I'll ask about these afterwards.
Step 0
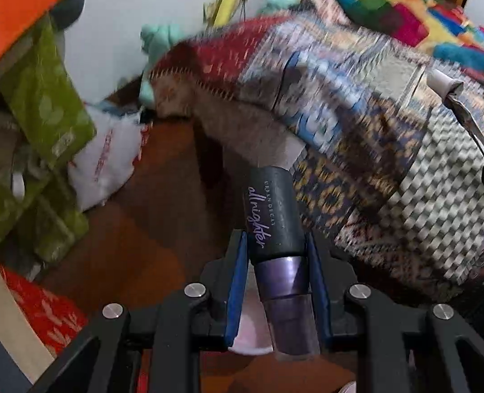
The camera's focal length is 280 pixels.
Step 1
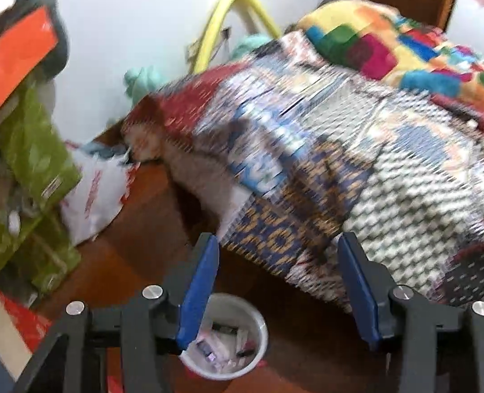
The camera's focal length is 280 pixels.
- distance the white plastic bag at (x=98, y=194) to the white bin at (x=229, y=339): 0.578 meters
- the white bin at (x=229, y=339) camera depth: 0.643 meters
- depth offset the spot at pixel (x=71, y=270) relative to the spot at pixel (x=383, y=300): 0.678 meters
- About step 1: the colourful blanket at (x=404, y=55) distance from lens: 0.665 meters
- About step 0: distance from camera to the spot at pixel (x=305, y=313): 0.103 meters
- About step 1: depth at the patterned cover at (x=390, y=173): 0.396 meters
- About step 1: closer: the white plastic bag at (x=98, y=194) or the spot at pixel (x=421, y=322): The spot at pixel (x=421, y=322)
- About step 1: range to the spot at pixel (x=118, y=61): 0.929 meters
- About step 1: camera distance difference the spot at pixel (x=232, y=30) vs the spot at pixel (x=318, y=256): 0.873 meters
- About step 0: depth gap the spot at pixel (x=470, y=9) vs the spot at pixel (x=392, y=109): 0.810 meters
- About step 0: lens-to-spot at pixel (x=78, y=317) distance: 0.545 meters
